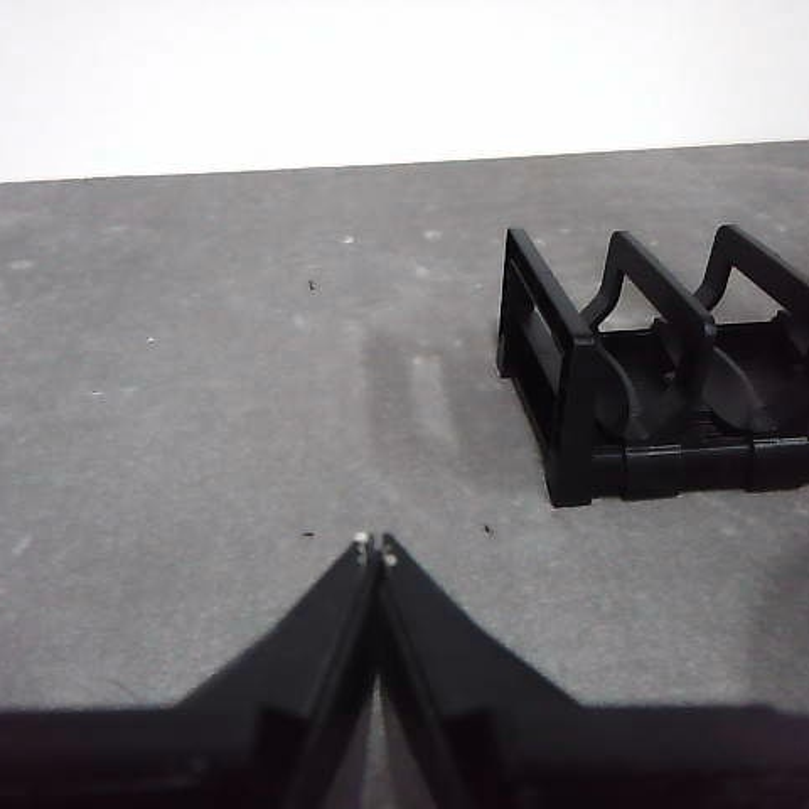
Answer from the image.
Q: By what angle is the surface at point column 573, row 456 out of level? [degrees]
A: 87
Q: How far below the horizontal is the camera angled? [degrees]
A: 33
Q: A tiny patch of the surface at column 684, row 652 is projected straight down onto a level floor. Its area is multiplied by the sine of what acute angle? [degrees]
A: 90
